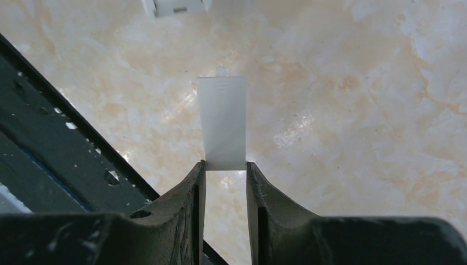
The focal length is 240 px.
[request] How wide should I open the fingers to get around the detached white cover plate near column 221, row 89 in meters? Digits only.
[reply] 0.024
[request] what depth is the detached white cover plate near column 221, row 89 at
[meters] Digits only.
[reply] 0.120
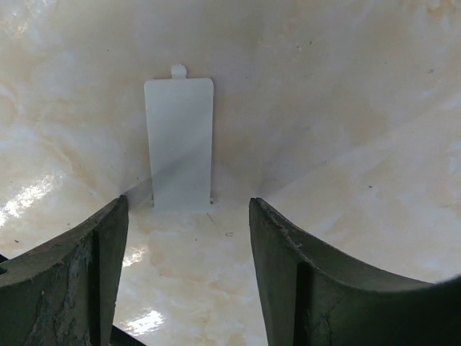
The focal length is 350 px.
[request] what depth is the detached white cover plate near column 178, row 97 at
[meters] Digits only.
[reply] 0.125
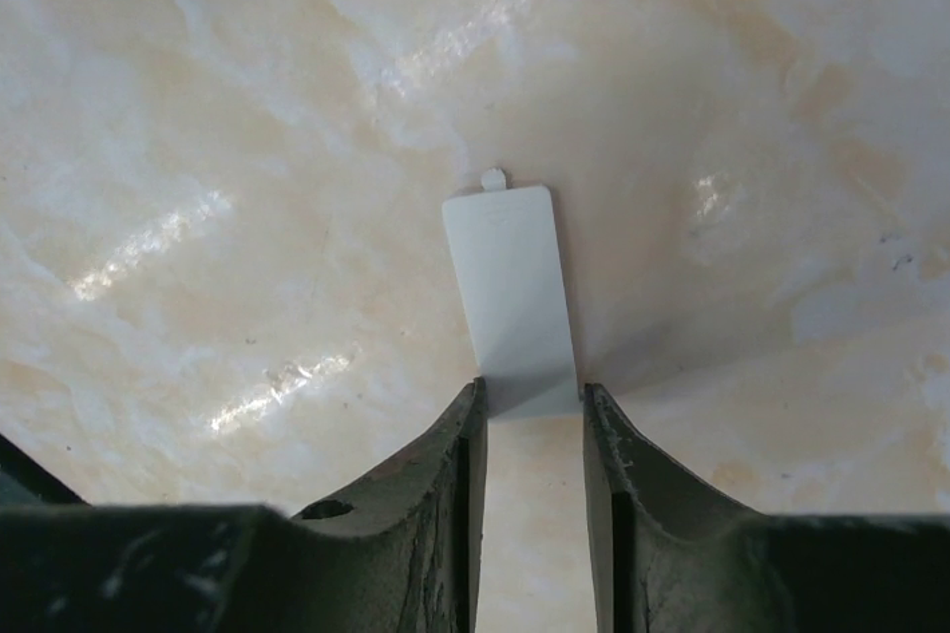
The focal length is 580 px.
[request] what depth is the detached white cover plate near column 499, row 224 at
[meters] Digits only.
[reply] 0.130
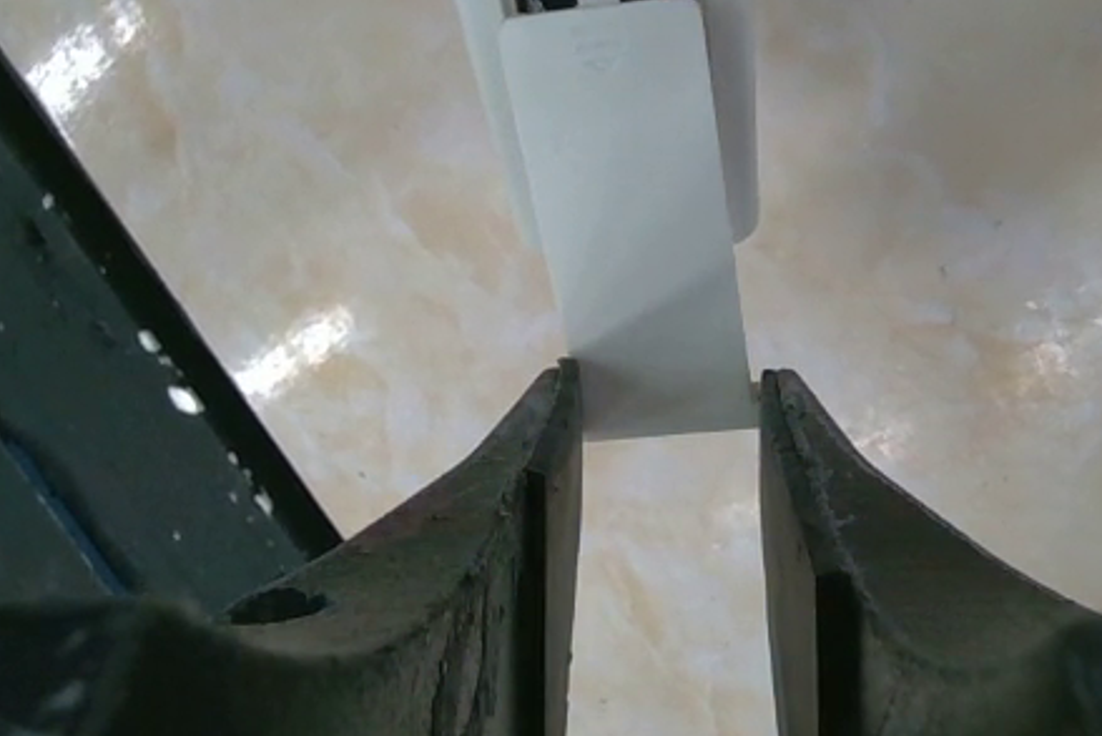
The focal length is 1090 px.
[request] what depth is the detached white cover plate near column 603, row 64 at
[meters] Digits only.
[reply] 0.129
